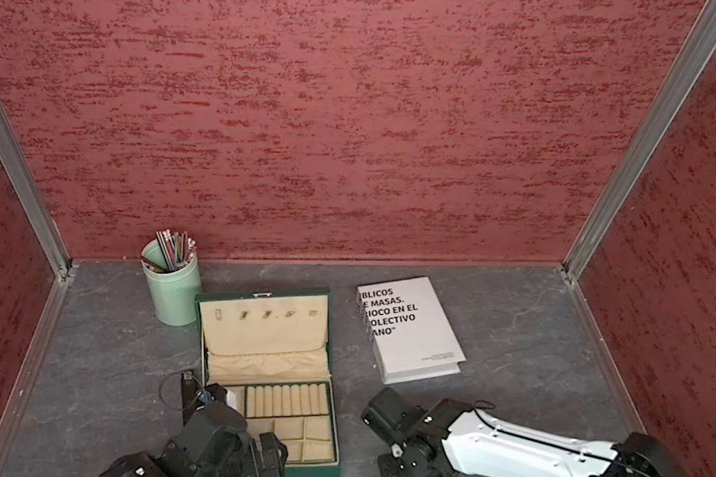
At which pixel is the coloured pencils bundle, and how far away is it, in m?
(176, 249), 1.061 m
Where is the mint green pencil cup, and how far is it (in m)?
(176, 293), 1.032 m
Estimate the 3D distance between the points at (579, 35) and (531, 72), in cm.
8.4
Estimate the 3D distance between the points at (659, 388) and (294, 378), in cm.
67.6
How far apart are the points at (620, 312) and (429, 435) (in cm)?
71.5
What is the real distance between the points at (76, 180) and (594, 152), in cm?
103.6
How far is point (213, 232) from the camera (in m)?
1.210
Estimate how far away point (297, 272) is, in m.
1.213
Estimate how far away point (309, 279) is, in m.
1.209
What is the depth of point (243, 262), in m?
1.262
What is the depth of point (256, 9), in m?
0.838
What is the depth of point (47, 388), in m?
1.029
